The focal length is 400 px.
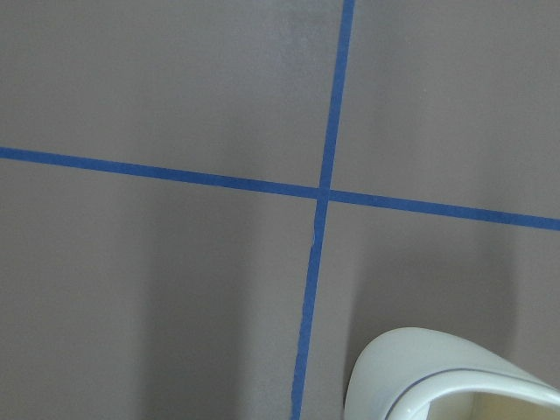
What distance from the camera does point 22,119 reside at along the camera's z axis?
36.6 cm

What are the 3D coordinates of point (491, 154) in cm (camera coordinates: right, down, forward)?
(18.6, -4.8, 35.8)

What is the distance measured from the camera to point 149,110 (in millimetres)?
364

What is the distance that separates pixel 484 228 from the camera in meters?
0.356

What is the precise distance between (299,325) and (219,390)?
9.1cm

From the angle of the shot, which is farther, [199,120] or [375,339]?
[199,120]

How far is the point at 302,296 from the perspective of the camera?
1.170 ft

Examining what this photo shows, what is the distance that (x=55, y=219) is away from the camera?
1.189 ft

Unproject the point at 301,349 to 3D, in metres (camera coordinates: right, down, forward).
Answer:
(0.018, 0.124, 0.355)

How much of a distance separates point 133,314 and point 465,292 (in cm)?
29.4

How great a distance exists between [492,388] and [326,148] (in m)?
0.221

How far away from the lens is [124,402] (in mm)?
357

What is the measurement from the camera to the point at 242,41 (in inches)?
14.36

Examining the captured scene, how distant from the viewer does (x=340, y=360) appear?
35.4 centimetres

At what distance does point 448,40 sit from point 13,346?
475mm

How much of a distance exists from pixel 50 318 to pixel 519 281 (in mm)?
416

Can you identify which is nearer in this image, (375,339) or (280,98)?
(375,339)

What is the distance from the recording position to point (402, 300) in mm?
355

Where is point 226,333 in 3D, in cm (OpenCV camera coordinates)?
(-4.8, 11.0, 35.7)

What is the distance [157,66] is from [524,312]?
392mm
